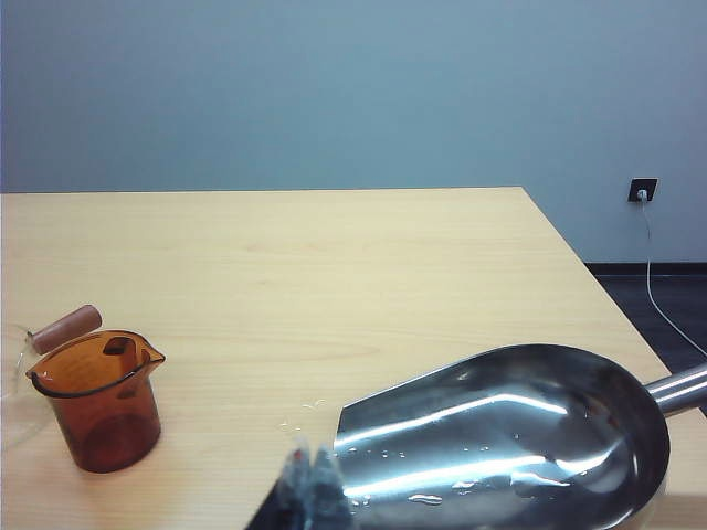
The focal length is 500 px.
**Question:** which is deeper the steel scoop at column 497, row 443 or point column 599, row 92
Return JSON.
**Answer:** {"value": "point column 599, row 92"}

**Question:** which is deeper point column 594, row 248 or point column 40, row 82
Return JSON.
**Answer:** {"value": "point column 594, row 248"}

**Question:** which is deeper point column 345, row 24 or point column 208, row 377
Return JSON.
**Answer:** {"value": "point column 345, row 24"}

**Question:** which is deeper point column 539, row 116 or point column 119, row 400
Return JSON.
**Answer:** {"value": "point column 539, row 116"}

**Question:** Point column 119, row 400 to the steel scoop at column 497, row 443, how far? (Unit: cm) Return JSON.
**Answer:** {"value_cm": 20}

